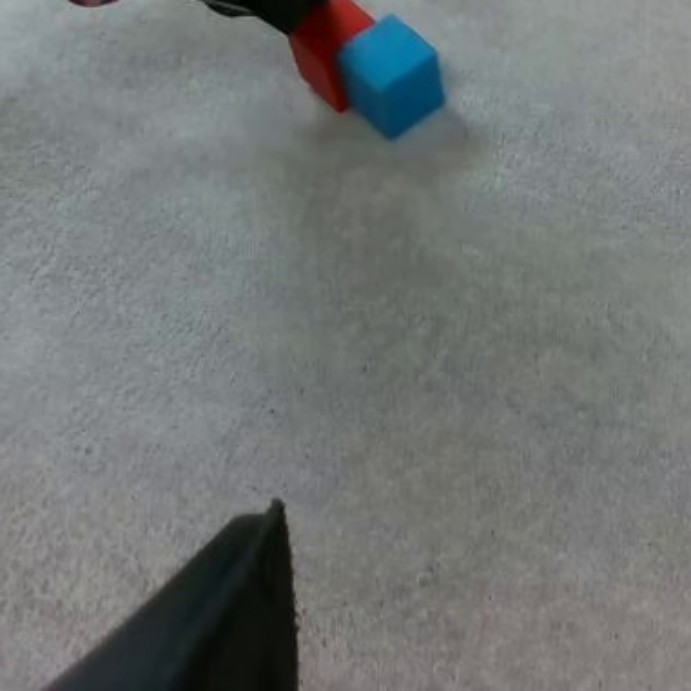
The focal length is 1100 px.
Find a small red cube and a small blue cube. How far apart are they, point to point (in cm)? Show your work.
Small red cube: at (330, 24), depth ≈ 58.1 cm
Small blue cube: at (392, 75), depth ≈ 55.7 cm
Difference in the image plane ≈ 4.6 cm
Depth difference = 58.1 - 55.7 = 2.4 cm
Straight-line distance = √(difference in the image plane² + depth difference²) = √(4.6² + 2.4²) = 5.2 cm
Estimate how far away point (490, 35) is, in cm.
62.8
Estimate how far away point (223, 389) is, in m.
0.510
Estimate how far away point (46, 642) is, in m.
0.449
